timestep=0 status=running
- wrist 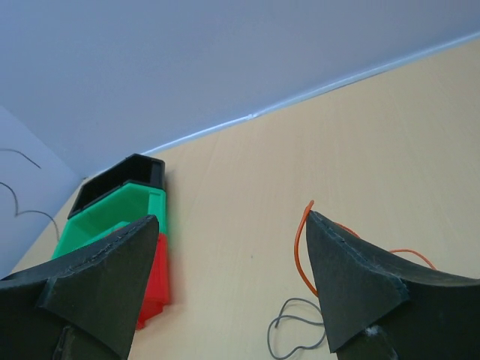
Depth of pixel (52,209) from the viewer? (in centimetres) Pixel (52,209) appears at a camera distance of 85.7 centimeters.
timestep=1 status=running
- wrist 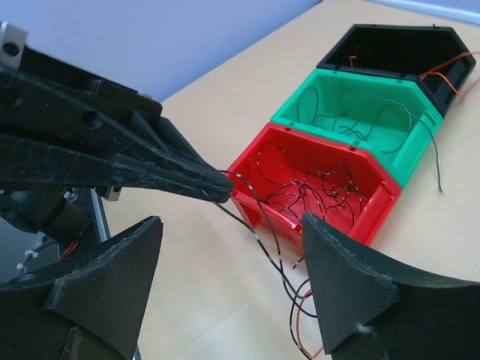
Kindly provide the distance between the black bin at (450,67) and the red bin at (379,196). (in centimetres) The 3D distance between the black bin at (450,67) and the red bin at (379,196) comes to 24.0 centimeters.
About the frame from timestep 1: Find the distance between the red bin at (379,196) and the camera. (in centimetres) From the look of it, the red bin at (379,196) is 31.8 centimeters from the camera.
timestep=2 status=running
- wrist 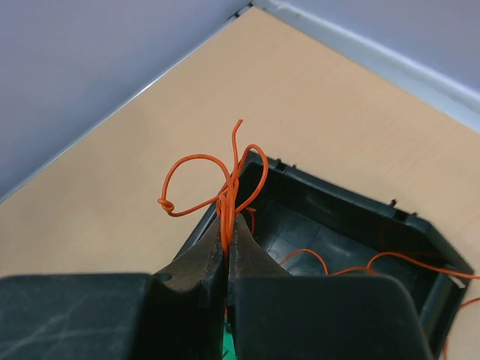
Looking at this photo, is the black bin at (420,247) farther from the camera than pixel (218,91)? no
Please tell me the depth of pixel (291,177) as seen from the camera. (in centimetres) Pixel (291,177) lies at roughly 22.0 centimeters from the camera.
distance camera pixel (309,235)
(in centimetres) The z-distance from the camera to pixel (309,235) is 27.3 centimeters.
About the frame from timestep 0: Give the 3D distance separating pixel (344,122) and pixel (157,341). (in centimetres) Going straight from pixel (344,122) to pixel (157,341) covers 42.3 centimeters.
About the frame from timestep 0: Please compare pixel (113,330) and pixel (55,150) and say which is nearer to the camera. For pixel (113,330) versus pixel (55,150), closer to the camera is pixel (113,330).
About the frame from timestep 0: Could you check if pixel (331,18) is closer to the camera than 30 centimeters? no
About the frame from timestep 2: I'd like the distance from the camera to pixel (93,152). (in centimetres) The camera depth at pixel (93,152) is 42.2 centimeters.
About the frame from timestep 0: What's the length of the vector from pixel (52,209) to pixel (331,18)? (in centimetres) A string stretched from pixel (52,209) to pixel (331,18) would measure 86.8 centimeters.
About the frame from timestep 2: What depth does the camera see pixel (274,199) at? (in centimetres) From the look of it, pixel (274,199) is 29.0 centimeters from the camera.
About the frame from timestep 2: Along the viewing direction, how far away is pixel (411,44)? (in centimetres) The range from the camera to pixel (411,44) is 33.0 centimeters.
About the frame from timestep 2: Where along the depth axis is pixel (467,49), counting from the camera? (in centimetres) The camera's distance to pixel (467,49) comes out to 28.0 centimeters.
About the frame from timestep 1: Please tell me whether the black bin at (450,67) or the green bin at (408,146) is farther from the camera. When the black bin at (450,67) and the green bin at (408,146) are compared by camera distance, the farther is the black bin.
